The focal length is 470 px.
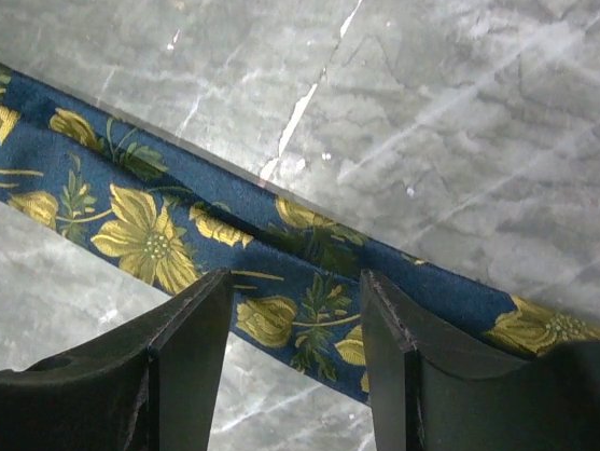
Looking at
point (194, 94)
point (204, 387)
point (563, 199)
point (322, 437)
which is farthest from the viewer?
point (322, 437)

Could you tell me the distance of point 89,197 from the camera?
0.165m

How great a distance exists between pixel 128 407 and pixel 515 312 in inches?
4.54

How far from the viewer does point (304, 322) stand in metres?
0.156

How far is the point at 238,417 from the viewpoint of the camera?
7.34 inches

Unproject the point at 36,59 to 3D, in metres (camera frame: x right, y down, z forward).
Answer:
(-0.096, -0.060, 0.171)

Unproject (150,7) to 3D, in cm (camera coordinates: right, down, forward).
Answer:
(-4.9, -7.2, 15.4)

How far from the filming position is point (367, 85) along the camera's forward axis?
0.464ft

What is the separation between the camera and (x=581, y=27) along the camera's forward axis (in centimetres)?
12.2

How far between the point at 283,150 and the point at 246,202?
0.021 meters

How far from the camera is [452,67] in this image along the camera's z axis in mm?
133

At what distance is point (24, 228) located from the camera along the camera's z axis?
193mm

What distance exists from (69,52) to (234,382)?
136 mm

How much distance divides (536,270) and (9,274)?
0.206 m

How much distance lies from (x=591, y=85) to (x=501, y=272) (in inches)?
2.32

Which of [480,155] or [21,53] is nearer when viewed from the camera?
[480,155]

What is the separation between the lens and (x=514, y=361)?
0.071m

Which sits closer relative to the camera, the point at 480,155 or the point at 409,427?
the point at 409,427

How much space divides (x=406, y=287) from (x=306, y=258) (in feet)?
0.110

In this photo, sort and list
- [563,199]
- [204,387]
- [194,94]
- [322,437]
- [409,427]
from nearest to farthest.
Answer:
[409,427] < [204,387] < [563,199] < [194,94] < [322,437]

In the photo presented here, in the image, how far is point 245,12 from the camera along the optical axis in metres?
0.146

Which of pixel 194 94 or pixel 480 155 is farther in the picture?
pixel 194 94

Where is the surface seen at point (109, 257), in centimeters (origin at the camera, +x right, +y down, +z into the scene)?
(-6.9, 1.1, 17.1)
